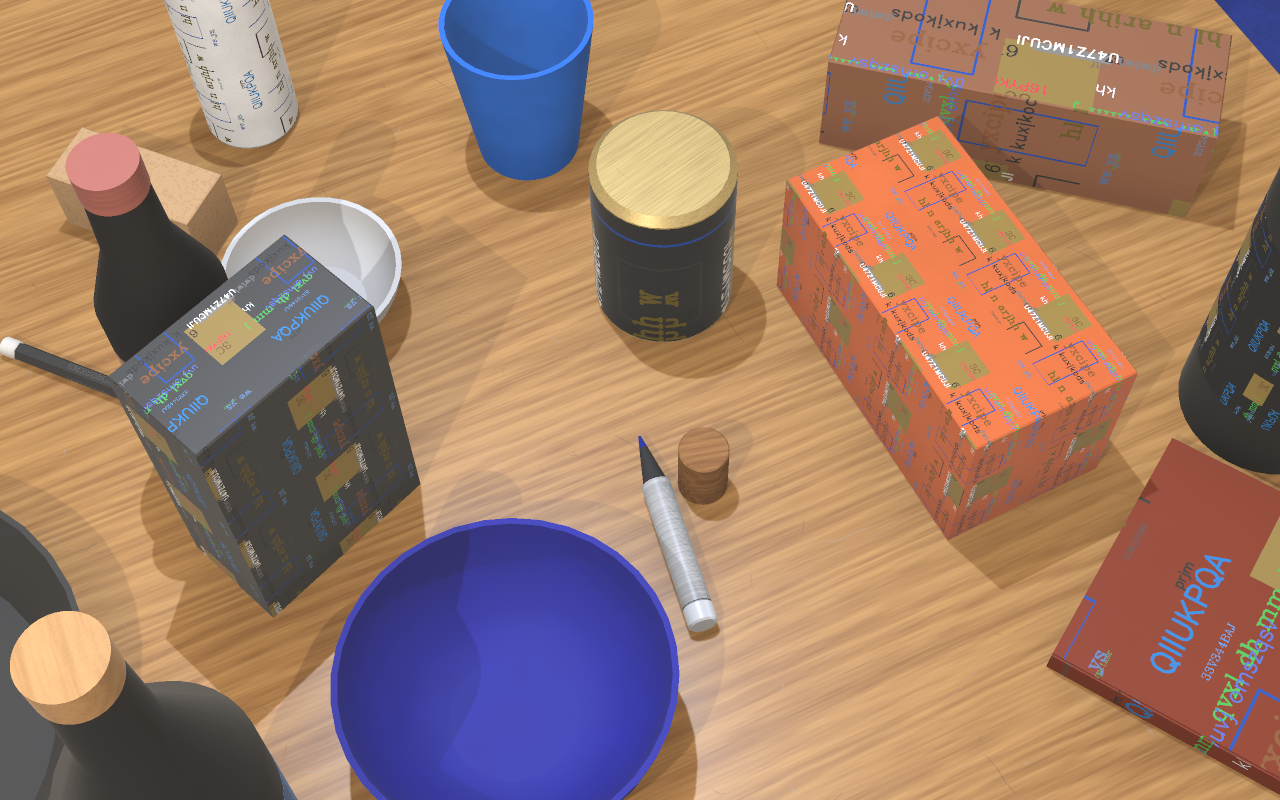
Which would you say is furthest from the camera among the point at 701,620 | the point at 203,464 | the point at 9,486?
the point at 9,486

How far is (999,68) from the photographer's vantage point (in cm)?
93.3

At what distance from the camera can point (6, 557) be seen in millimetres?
840

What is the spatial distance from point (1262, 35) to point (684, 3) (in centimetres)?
116.0

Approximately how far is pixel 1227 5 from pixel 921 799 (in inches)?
57.79

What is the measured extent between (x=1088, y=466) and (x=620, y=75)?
361 millimetres

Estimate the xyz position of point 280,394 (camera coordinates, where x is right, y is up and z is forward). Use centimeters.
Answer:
(-15.2, 0.2, 73.2)

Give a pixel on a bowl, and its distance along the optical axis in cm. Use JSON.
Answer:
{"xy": [505, 669], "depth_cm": 83.1}

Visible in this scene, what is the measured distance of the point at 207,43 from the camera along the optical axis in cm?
92.2

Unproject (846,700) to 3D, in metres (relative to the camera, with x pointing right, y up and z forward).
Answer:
(0.098, -0.143, 0.825)

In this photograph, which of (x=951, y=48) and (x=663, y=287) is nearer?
(x=663, y=287)

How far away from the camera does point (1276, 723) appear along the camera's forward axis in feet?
2.628

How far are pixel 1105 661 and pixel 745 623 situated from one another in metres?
0.171

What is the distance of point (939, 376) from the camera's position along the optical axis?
806 millimetres

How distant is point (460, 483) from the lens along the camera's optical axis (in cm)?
88.8

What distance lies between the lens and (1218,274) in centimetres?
94.7

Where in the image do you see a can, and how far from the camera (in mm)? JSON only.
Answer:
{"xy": [663, 224], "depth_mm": 837}

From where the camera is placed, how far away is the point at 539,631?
0.837 metres
